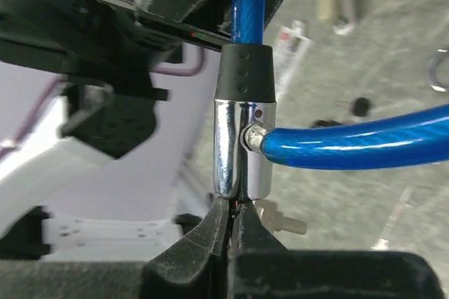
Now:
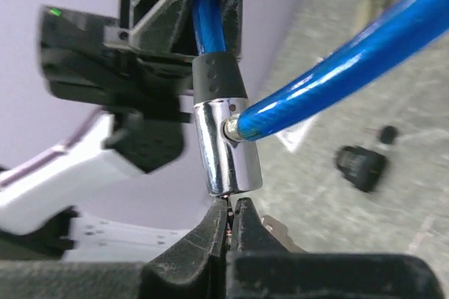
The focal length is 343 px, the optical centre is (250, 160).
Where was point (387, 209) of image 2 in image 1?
[365, 183]
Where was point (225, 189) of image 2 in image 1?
moved
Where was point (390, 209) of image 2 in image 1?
[368, 183]
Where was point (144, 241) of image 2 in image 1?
[124, 236]
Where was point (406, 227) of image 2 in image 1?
[384, 199]
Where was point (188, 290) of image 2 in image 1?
on the gripper
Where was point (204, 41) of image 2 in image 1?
moved
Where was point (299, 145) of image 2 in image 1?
hidden
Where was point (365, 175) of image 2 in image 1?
hidden
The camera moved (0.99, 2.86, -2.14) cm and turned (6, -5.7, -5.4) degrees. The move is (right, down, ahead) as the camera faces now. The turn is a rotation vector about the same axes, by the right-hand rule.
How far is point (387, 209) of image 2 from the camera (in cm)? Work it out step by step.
In image 1: (365, 183)
Lens distortion: small
Corrected for the turn = (365, 183) rotated by (-6, 5.7, 5.4) degrees = (402, 234)
Shift in y = 234 − 209 = 25 px
Pixels from centre = 234 − 160 = 74 px
Depth = (focal length × move down − pixels from centre × move ahead) / shift = (343 × 2.86 − 74 × (-2.14)) / 25 = (980.98 − (-158.36)) / 25 = 1139.34 / 25 = 45.6 cm
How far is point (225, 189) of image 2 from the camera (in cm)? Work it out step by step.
In image 1: it moved, so can't triangulate
Depth ≈ 13.5 cm
